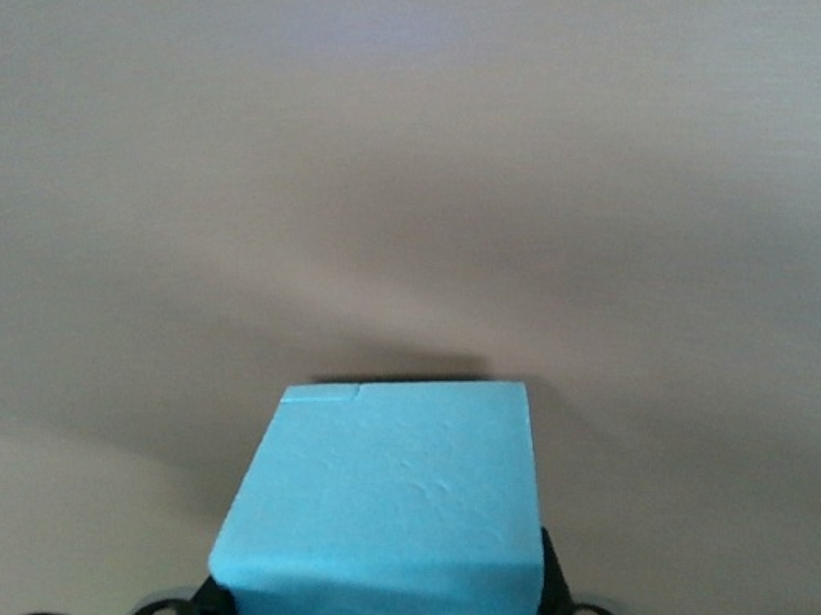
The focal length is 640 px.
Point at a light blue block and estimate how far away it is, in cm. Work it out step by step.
Location: (378, 549)
Endpoints: (213, 552), (541, 552)
Apparent size = 541 - 213 = 328 px
Real size ~ 6.2 cm
Depth = focal length * real size / apparent size = 640 * 6.2 / 328 = 12.1 cm
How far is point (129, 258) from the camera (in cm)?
16.4
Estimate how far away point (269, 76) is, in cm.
14.4
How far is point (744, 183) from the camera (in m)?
0.151
